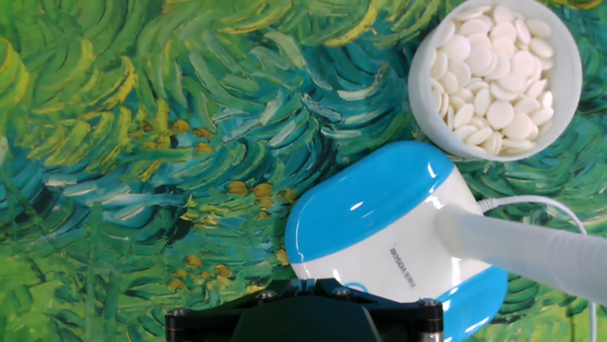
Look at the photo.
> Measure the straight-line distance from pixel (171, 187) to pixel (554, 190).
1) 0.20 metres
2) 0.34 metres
2
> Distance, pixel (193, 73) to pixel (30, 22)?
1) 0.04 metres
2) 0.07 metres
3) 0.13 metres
3
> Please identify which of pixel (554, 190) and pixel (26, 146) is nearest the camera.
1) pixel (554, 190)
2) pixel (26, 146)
2
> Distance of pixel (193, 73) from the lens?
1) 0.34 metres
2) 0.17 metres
1
